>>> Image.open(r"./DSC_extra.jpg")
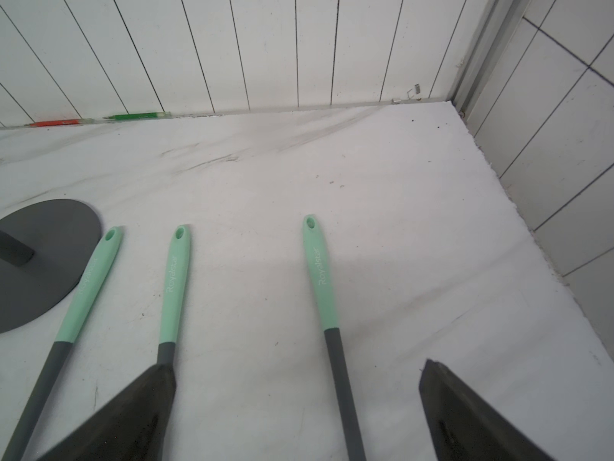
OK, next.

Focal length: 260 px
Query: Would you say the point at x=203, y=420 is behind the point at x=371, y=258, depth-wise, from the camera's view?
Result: no
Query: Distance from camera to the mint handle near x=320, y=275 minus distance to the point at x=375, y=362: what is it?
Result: How much farther the mint handle near x=320, y=275 is than the point at x=375, y=362 from the camera: 3.4 cm.
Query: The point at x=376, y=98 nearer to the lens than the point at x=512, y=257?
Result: no
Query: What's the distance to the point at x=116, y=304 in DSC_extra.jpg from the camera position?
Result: The camera is separated from the point at x=116, y=304 in DSC_extra.jpg by 21.8 cm.
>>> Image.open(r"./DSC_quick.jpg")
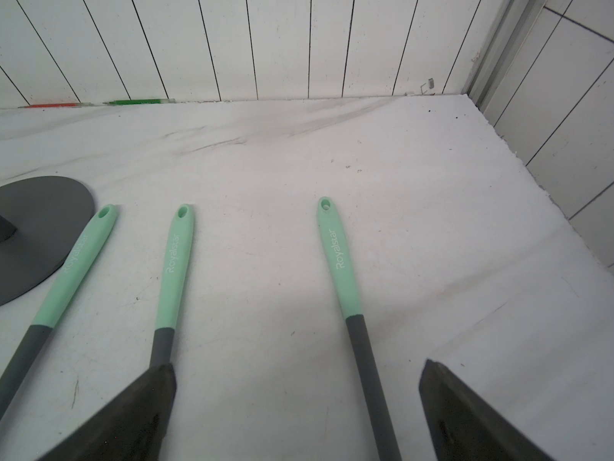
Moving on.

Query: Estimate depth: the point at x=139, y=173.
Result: Seen from the camera, the point at x=139, y=173 lies at a depth of 26.5 cm.
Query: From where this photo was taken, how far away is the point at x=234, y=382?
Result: The estimated depth of the point at x=234, y=382 from the camera is 15.6 cm.
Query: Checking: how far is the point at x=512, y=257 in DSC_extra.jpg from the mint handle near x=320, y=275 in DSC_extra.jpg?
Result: The mint handle near x=320, y=275 in DSC_extra.jpg lies at a distance from the point at x=512, y=257 in DSC_extra.jpg of about 17.7 cm.
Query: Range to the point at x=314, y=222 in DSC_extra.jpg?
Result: The scene depth at the point at x=314, y=222 in DSC_extra.jpg is 25.8 cm.
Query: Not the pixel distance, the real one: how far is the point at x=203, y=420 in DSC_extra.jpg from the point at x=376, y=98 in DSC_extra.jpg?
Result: The 3D distance between the point at x=203, y=420 in DSC_extra.jpg and the point at x=376, y=98 in DSC_extra.jpg comes to 42.7 cm.
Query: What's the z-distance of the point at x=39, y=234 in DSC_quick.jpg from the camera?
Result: From the lens, the point at x=39, y=234 in DSC_quick.jpg is about 21.3 cm away.
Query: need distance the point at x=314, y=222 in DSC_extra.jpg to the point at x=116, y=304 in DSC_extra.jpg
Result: The distance from the point at x=314, y=222 in DSC_extra.jpg to the point at x=116, y=304 in DSC_extra.jpg is 19.1 cm.
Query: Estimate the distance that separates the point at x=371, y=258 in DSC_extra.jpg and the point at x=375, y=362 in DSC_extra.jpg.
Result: The Euclidean distance from the point at x=371, y=258 in DSC_extra.jpg to the point at x=375, y=362 in DSC_extra.jpg measures 8.2 cm.
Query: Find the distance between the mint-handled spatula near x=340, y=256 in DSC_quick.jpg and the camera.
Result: The distance between the lens and the mint-handled spatula near x=340, y=256 in DSC_quick.jpg is 20.3 cm.
